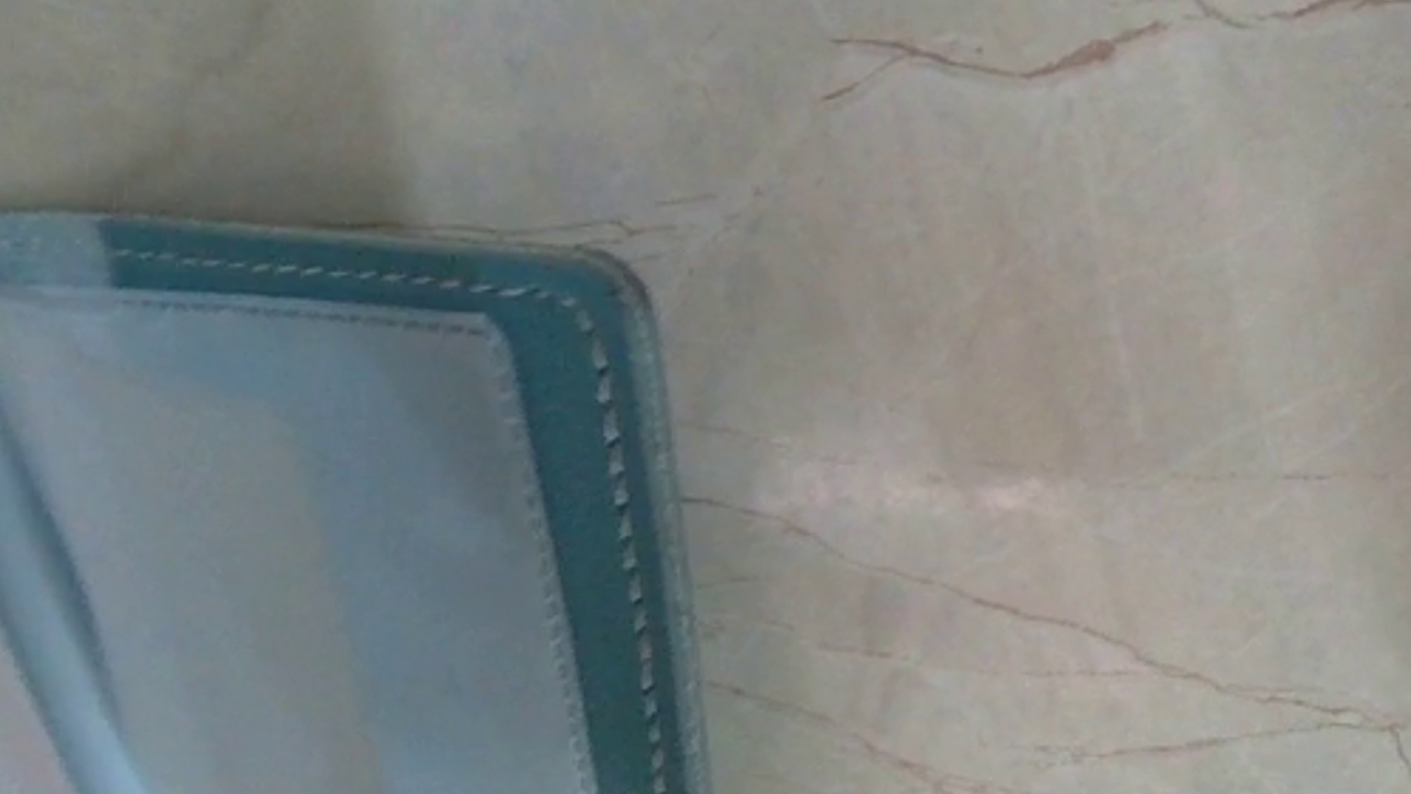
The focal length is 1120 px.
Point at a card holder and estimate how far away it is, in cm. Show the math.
Location: (313, 506)
Opposite edges: (39, 704), (686, 630)
Size in the image = √((686 − 39)² + (704 − 630)²) = 651 px
Real size ≈ 7.2 cm
Distance from the camera = focal length × real size ÷ size in the image = 1120 × 7.2 ÷ 651 = 12.4 cm
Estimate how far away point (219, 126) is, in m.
0.105
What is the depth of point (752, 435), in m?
0.118
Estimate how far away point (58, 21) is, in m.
0.101
